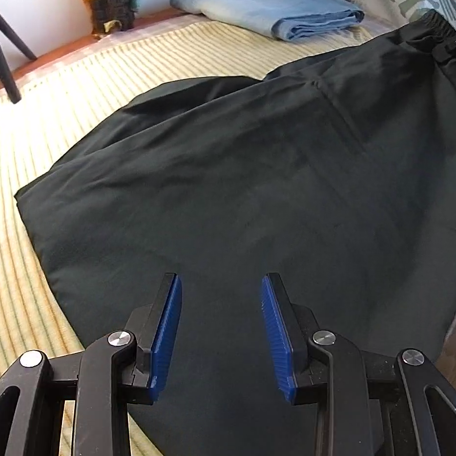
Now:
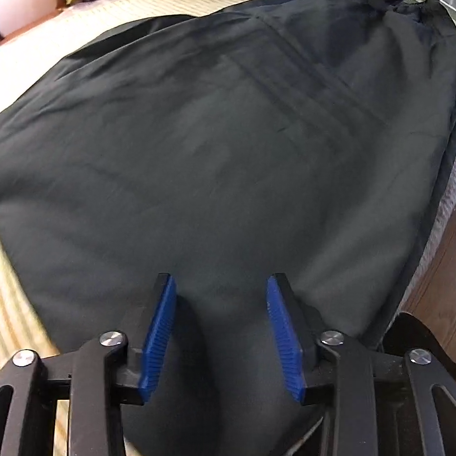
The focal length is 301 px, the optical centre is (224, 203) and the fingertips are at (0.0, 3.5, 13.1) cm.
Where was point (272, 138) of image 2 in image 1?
[327, 232]
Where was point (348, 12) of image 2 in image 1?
[404, 73]
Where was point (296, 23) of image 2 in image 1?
[350, 90]
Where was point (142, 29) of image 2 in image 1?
[200, 91]
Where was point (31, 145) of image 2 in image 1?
[85, 221]
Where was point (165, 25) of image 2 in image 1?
[224, 91]
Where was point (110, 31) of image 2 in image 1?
[167, 88]
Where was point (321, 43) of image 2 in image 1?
[375, 115]
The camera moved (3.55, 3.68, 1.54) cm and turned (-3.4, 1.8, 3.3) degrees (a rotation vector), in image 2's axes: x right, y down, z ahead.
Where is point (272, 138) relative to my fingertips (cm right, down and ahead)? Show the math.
Match in image 1: (327, 232)
Lens distortion: small
Without the rotation = (327, 232) rotated by (3.4, -1.8, -3.3) degrees = (317, 208)
Shift in y = 208 − 138 = 70 px
Pixels from centre = 208 − 203 = 5 px
Depth = (focal length × move down − pixels from centre × move ahead) ÷ shift = (301 × 3.68 − 5 × 1.54) ÷ 70 = (1107.68 − 7.7) ÷ 70 = 1099.98 ÷ 70 = 15.7 cm
Right of the camera = (x − centre x) × depth ÷ focal length = (272 − 224) × 15.7 ÷ 301 = 2.5 cm
Down from the camera = (y − centre y) × depth ÷ focal length = (138 − 203) × 15.7 ÷ 301 = -3.4 cm
Offset = (right, down, depth) − fingertips = (2.5, -3.4, 15.7) − (0.0, 3.5, 13.1) = (2.5, -6.9, 2.6) cm
Between the fingers? no
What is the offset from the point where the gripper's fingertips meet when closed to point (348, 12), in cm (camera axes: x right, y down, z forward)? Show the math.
Match in image 1: (404, 73)
Lens distortion: too large to triangulate
Depth ≈ 22.5 cm
Right of the camera ≈ 11.7 cm
Down from the camera ≈ -18.0 cm
Offset = (right, down, depth) − fingertips = (11.7, -18.0, 22.5) − (0.0, 3.5, 13.1) = (11.7, -21.5, 9.4) cm
Between the fingers? no
